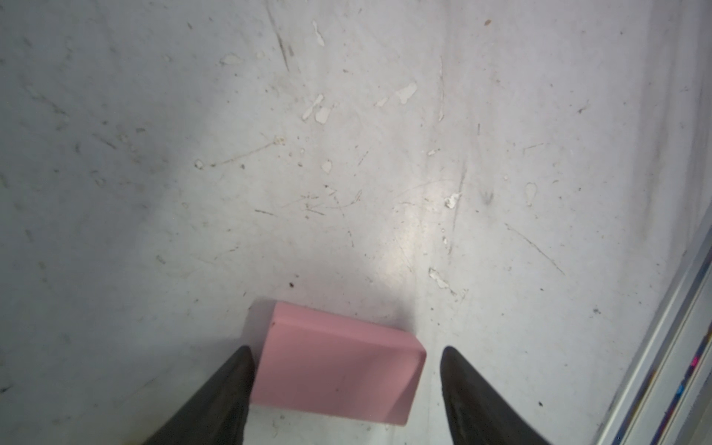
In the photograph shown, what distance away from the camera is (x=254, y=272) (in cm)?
9.6

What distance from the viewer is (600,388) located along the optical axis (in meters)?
0.136

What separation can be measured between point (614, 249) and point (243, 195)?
183 millimetres

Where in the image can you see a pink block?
(334, 369)

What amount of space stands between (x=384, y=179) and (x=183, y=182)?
75 mm

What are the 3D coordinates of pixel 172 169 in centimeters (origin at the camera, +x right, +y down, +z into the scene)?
(-6.2, -1.6, 8.8)

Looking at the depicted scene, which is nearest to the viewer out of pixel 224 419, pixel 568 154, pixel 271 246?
pixel 224 419

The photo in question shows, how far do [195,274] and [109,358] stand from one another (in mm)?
40

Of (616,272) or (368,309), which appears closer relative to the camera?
(368,309)

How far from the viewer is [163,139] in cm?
8.7

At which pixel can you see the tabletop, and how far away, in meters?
(347, 154), 0.100 meters

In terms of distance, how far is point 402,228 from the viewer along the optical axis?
0.107m

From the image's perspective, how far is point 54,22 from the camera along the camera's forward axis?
0.078 meters

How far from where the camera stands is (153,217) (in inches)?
3.47

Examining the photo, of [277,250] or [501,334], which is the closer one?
[277,250]

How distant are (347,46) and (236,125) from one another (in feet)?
0.167

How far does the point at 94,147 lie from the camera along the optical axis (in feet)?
0.273

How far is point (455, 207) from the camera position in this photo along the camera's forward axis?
0.111 m

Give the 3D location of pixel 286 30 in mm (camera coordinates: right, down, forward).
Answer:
(-23, -65, 92)
